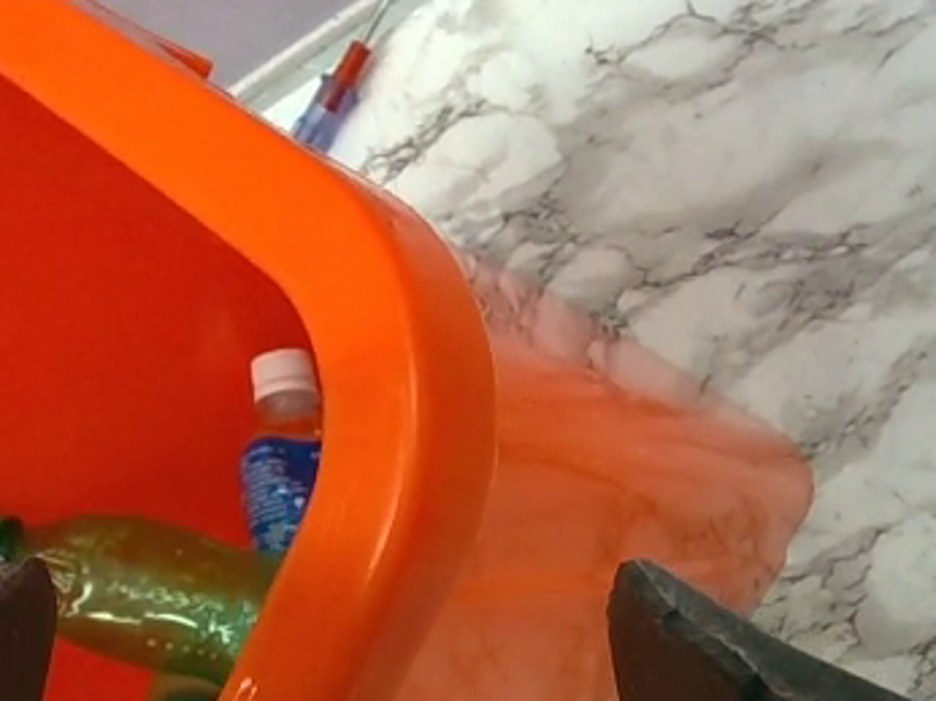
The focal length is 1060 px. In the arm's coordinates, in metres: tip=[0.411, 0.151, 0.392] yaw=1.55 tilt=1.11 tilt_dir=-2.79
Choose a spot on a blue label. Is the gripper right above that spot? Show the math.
Blue label: pixel (279, 466)
Spot straight below the gripper: (326, 585)
Error right in the picture ≈ -0.220 m
Error up in the picture ≈ 0.051 m
Picture right, in the arm's axes = (cos(yaw), sin(yaw)) = (cos(1.55), sin(1.55)) = (0.021, 1.000)
Picture up, in the arm's axes = (-sin(yaw), cos(yaw)) = (-1.000, 0.021)
Move = error right × picture right + error up × picture up = -0.220 × (0.021, 1.000) + 0.051 × (-1.000, 0.021) = (-0.056, -0.219) m
New position = tip + move = (0.411, 0.151) + (-0.056, -0.219) = (0.355, -0.068) m
Length of the move = √((-0.056)² + (-0.219)²) = 0.226 m
Lined up (within 0.02 m)? 0.226 ≥ 0.02, so no
